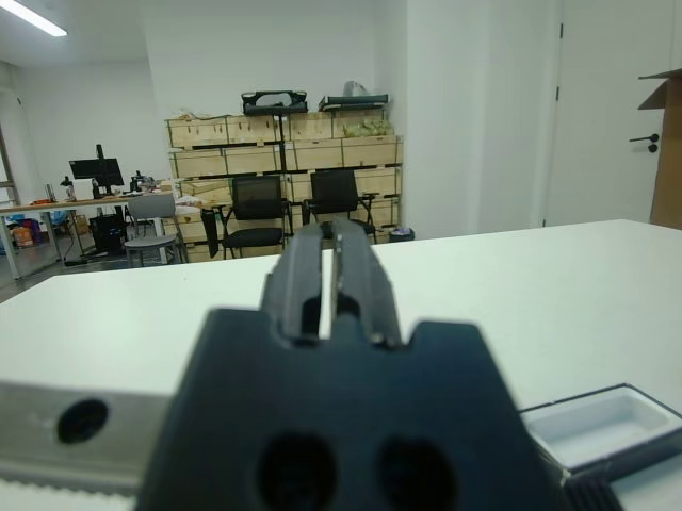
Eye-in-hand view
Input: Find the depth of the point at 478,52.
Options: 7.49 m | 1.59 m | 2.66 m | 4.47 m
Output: 2.66 m
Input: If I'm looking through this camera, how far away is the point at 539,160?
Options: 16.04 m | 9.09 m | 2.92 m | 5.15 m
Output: 2.92 m
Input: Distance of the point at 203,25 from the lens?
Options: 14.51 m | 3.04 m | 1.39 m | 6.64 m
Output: 3.04 m
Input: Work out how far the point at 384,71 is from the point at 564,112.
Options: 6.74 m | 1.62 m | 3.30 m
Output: 1.62 m
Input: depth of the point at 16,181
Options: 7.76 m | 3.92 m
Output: 3.92 m
